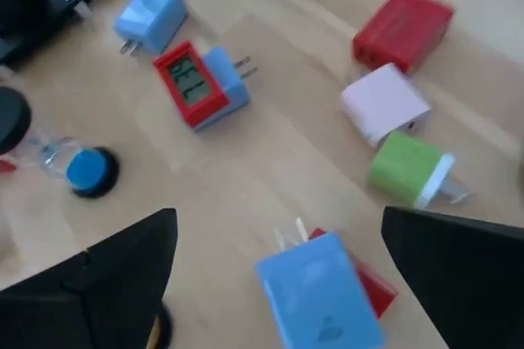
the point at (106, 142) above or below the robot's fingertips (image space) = above
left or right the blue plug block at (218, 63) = left
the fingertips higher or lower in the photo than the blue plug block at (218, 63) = lower
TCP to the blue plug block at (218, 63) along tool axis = 17.3 cm
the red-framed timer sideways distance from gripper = left by 4.9 cm
